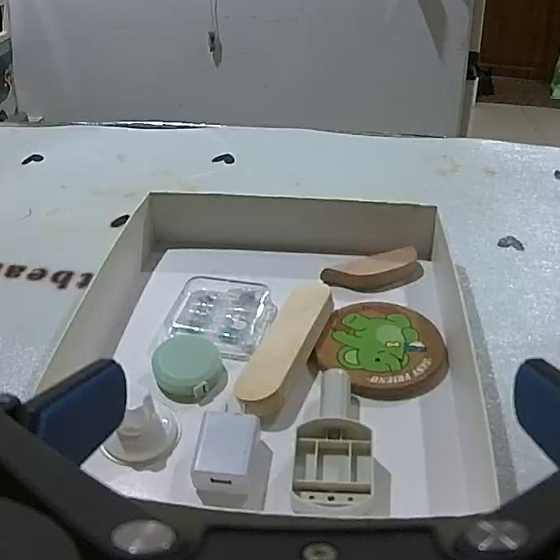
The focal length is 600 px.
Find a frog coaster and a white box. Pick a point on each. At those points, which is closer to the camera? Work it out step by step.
Frog coaster: at (383, 350), depth ≈ 43.0 cm
White box: at (446, 271), depth ≈ 47.9 cm
Comparison: 43.0 < 47.9
Closer to the camera: frog coaster
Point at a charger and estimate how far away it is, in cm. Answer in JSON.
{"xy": [225, 457], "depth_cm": 32.3}
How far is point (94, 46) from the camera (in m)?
1.350
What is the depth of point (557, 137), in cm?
271.1
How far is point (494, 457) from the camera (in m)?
0.296
